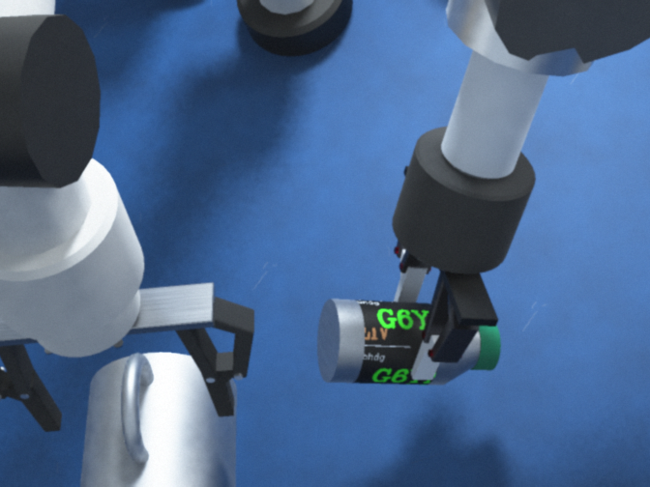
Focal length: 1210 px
[request] Depth reading at the point at (x=328, y=362) (cm)?
[reply] 71.8cm
[request] the depth at the mug @ (x=162, y=429) (cm)?
[reply] 69.1cm
[request] What distance separates the bottle @ (x=389, y=344) from the camera (cm)?
[reply] 70.5cm
[request] How far back from the lens is the point at (x=102, y=318) (cm)?
[reply] 55.2cm
[request] quick q: the point at (x=381, y=309) under 40cm from the cam?
[reply] No
[request] What distance separates the point at (x=432, y=147) from the camera (cm)?
[reply] 65.1cm
